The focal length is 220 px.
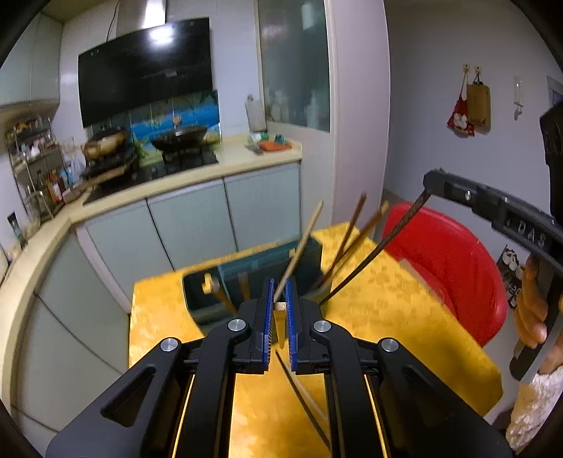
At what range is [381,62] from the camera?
2.044ft

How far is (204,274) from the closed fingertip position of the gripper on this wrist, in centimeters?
20.6

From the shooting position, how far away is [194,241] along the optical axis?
1013 millimetres

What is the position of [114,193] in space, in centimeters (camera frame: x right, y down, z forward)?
(-75.2, -17.0, 76.6)

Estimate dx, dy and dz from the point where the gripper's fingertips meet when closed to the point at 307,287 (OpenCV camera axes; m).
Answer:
(0.048, 0.062, 0.233)

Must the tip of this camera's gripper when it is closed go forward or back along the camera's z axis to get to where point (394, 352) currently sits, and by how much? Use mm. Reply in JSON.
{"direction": "back", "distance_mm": 71}

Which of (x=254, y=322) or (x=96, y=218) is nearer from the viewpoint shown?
(x=254, y=322)

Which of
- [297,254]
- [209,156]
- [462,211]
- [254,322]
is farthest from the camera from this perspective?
[462,211]

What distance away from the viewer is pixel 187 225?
3.138 ft

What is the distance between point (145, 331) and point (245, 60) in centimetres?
152.6

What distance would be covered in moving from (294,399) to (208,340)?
302mm

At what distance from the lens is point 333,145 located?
767 millimetres

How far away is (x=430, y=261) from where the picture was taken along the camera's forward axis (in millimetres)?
754

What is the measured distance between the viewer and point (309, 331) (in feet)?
0.257

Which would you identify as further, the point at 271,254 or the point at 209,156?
the point at 209,156

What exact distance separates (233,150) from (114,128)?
70.0 centimetres

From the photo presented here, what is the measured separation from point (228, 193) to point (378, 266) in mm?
723

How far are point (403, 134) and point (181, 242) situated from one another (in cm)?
216.0

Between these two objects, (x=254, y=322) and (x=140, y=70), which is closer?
(x=254, y=322)

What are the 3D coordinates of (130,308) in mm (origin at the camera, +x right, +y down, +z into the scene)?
(-923, 473, 1037)

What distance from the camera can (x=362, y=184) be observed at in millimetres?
912

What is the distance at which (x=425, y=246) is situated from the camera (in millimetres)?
757

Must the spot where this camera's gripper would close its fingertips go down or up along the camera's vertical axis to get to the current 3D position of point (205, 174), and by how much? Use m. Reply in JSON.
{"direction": "up", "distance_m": 0.279}

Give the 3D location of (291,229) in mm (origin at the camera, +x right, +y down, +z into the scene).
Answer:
(67, -8, 1238)

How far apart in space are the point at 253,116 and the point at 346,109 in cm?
74.6

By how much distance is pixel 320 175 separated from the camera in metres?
0.919

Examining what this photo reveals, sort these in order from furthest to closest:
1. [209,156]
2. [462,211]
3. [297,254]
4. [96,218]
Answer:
1. [462,211]
2. [209,156]
3. [96,218]
4. [297,254]
